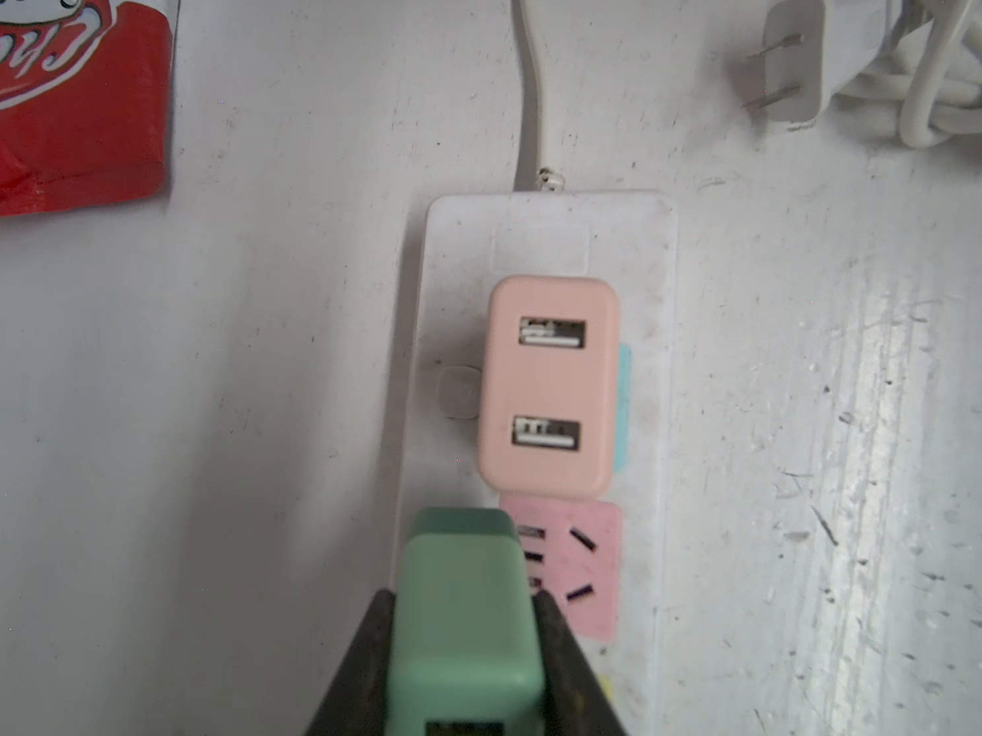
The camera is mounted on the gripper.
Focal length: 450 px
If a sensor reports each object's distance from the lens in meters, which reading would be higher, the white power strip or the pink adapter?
the white power strip

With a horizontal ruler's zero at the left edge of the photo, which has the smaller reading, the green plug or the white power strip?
the green plug

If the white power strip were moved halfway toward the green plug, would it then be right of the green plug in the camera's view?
yes

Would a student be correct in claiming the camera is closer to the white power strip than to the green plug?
no

